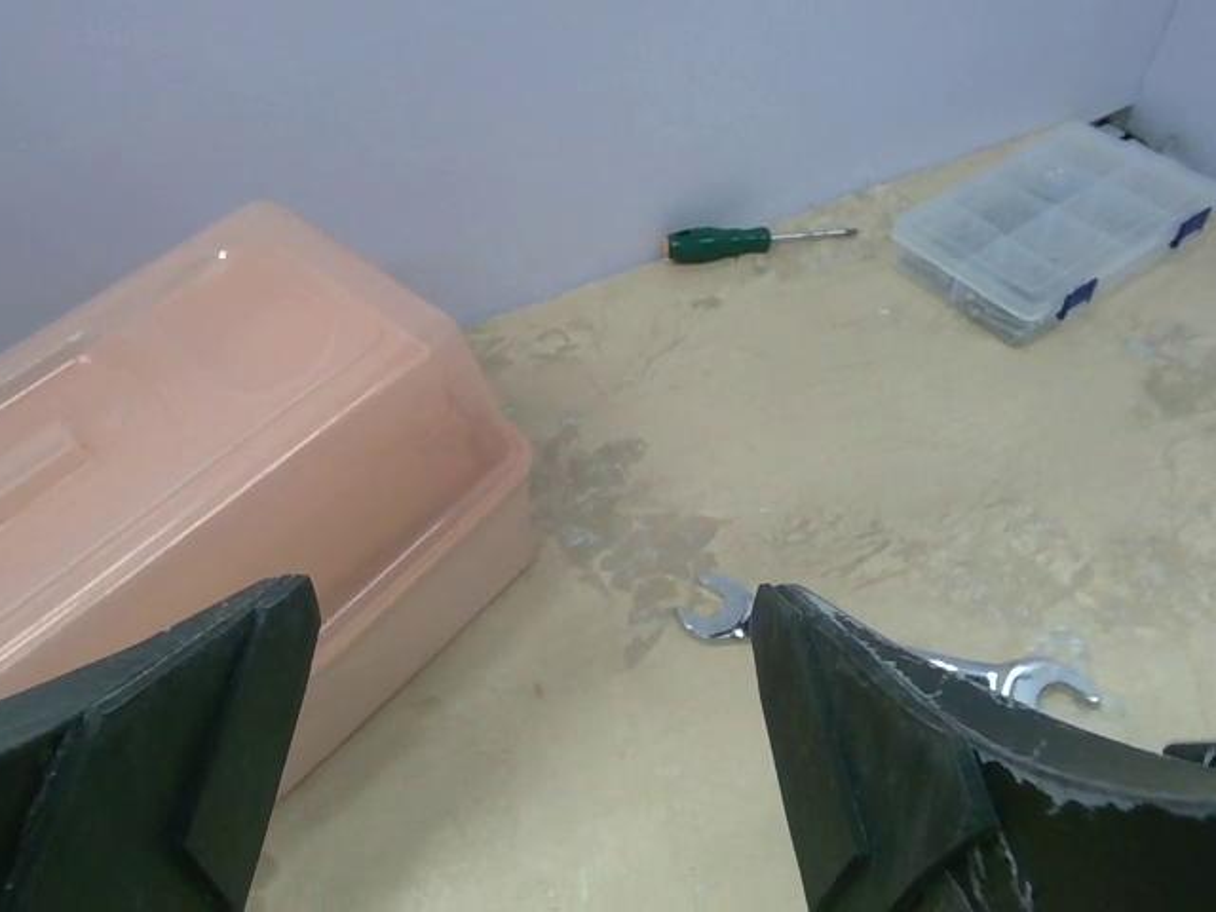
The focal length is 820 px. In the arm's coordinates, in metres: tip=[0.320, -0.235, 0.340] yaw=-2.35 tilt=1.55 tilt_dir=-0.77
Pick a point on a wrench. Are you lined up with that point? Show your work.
Wrench: at (721, 622)
Where the gripper would land, going straight down: below the image
Gap right in the image ≈ 0.046 m
Gap up in the image ≈ 0.164 m
Image right, in the arm's axes = (cos(yaw), sin(yaw)) = (cos(-2.35), sin(-2.35)) = (-0.703, -0.711)
Image up, in the arm's axes = (-sin(yaw), cos(yaw)) = (0.711, -0.703)
Move = gap right × image right + gap up × image up = 0.046 × (-0.703, -0.711) + 0.164 × (0.711, -0.703) = (0.084, -0.148) m
New position = tip + move = (0.320, -0.235) + (0.084, -0.148) = (0.404, -0.383) m
Distance to move = √(0.084² + (-0.148)²) = 0.170 m
Lined up (within 0.02 m)? 0.170 ≥ 0.02, so no
